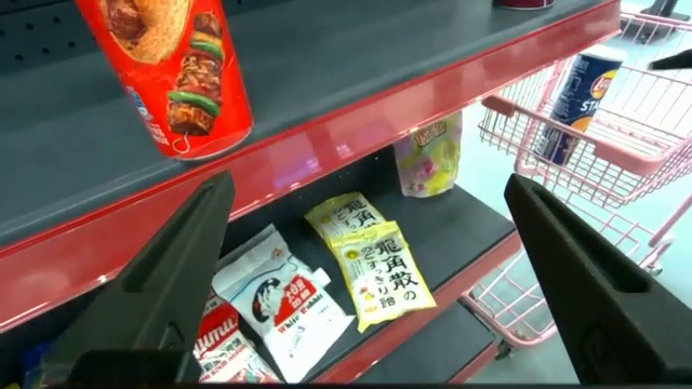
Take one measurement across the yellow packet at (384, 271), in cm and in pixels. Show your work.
Physical span ≈ 12.6 cm
Edge pixels: (347, 285), (415, 261)
Span in the image = sqrt((415 - 347)^2 + (285 - 261)^2) = 72 px
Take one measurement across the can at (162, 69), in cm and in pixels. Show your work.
Physical span ≈ 6.6 cm
Edge pixels: (125, 90), (228, 32)
Span in the image = sqrt((228 - 125)^2 + (90 - 32)^2) = 118 px
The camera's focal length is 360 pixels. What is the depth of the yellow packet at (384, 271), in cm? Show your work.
Depth = focal length * physical span / span in the image = 360 * 12.6 / 72 = 63.0 cm
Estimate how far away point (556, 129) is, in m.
0.612
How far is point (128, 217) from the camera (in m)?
0.208
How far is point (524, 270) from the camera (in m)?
1.158
